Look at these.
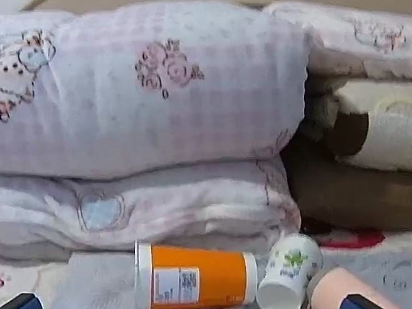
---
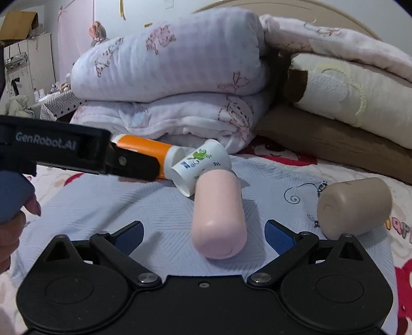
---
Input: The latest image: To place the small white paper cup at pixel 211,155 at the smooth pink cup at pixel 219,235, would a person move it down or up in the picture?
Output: down
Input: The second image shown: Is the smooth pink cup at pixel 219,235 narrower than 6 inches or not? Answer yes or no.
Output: Yes.
